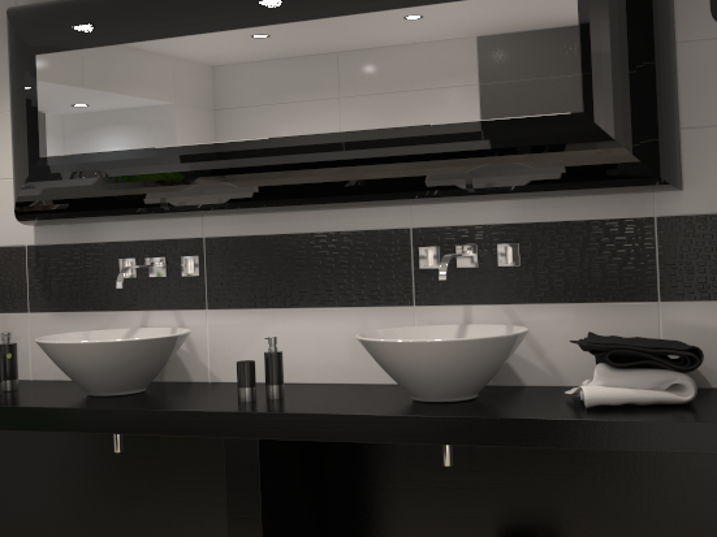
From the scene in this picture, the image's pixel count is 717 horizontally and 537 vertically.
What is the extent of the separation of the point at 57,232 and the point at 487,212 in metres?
1.83

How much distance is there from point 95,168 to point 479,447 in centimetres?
177

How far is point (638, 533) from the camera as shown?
11.9 feet

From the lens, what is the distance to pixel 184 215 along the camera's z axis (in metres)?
4.38

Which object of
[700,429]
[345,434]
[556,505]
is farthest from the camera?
[556,505]

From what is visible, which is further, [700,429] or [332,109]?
[332,109]

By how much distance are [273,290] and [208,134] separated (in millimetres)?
640

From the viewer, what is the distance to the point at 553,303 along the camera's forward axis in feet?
12.8

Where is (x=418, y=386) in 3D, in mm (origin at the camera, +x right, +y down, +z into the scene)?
(187, 368, 3609)

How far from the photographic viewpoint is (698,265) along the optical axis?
370 centimetres

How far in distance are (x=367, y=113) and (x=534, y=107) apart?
22.7 inches

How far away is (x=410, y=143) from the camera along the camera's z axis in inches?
150

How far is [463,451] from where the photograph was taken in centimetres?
385

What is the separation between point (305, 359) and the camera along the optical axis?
4.29 metres

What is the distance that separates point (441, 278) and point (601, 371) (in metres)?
0.64

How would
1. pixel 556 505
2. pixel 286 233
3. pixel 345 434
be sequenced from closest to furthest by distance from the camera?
pixel 345 434 → pixel 556 505 → pixel 286 233

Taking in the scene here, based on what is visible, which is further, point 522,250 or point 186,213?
point 186,213

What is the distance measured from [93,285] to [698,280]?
2.37m

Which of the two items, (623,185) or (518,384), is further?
(518,384)

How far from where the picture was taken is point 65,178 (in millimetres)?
4399

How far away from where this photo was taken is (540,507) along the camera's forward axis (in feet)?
12.3

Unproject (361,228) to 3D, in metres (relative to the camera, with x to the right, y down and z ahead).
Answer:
(0.01, -0.15, 4.17)

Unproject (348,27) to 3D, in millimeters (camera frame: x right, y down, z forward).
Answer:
(-35, -815, 3878)
